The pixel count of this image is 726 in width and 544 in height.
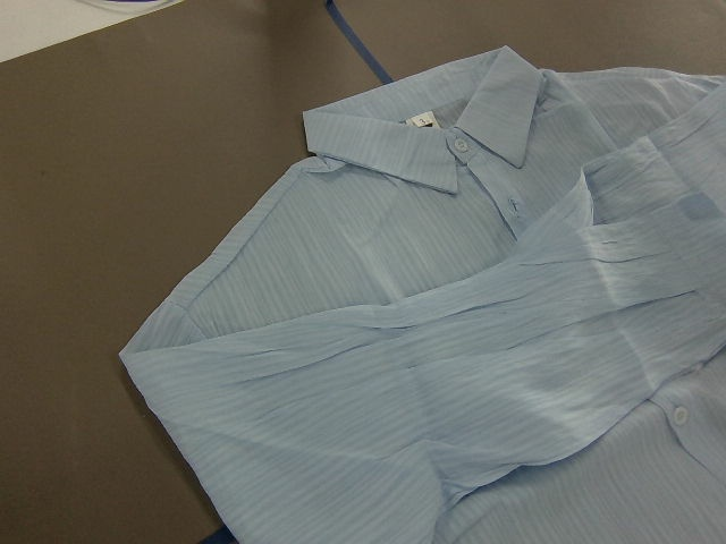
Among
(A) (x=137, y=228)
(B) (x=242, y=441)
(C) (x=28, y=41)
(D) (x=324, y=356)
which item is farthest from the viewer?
(C) (x=28, y=41)

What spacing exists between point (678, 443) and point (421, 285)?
0.201 metres

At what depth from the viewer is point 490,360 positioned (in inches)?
13.89

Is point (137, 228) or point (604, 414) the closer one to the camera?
point (604, 414)

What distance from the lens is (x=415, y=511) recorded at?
0.314 meters

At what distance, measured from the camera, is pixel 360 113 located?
437 mm

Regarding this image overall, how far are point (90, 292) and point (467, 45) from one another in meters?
0.382

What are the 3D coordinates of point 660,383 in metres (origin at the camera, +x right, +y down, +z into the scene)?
(0.206, 0.075, 0.365)

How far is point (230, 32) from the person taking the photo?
46.0 centimetres

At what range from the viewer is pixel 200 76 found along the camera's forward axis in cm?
43.6

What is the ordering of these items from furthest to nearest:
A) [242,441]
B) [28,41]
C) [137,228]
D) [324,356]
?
1. [28,41]
2. [137,228]
3. [324,356]
4. [242,441]

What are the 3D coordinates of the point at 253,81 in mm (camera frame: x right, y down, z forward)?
(-92, -162, 441)

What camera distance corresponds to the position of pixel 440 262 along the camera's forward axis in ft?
1.277

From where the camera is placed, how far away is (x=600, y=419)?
13.64 inches

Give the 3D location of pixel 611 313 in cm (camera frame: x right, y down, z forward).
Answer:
(17.9, 2.8, 38.1)

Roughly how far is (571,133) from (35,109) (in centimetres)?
43.4

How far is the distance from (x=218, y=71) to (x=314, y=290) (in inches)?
8.38

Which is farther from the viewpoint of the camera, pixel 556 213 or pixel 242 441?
pixel 556 213

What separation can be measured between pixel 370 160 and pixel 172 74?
179 mm

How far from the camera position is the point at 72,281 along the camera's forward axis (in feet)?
1.160

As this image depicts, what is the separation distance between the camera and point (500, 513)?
1.046ft

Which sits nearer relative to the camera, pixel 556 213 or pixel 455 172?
pixel 556 213

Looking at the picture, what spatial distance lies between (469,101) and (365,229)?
159 millimetres
